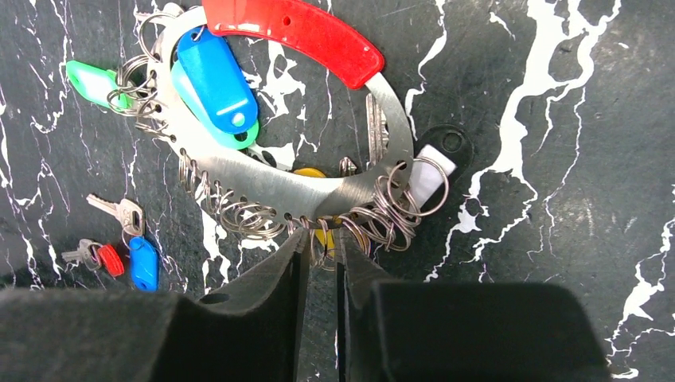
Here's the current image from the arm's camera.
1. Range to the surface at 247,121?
Roughly 6.2 inches from the viewpoint.
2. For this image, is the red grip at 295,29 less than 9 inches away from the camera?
Yes
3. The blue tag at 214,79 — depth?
It's roughly 5.9 inches from the lens.
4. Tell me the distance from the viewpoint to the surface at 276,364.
I'd estimate 2.7 inches.
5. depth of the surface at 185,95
Around 6.1 inches.
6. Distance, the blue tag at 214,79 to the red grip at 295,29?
I'd say 1.7 inches.
